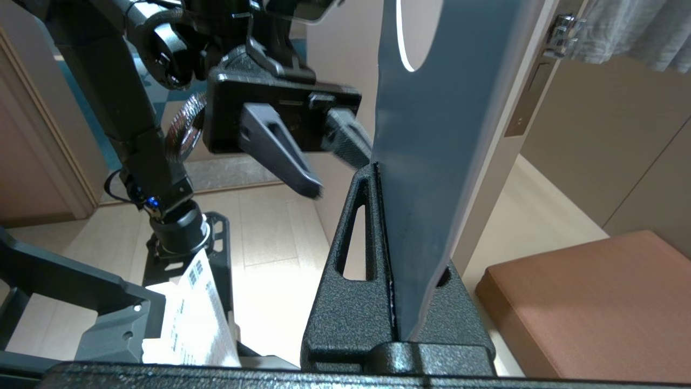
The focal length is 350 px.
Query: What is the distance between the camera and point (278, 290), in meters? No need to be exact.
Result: 1.14m
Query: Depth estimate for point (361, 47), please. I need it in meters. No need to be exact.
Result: 0.69m
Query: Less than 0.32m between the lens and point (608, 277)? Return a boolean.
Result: false
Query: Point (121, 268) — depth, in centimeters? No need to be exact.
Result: 122cm
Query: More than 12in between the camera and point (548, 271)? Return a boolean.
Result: true
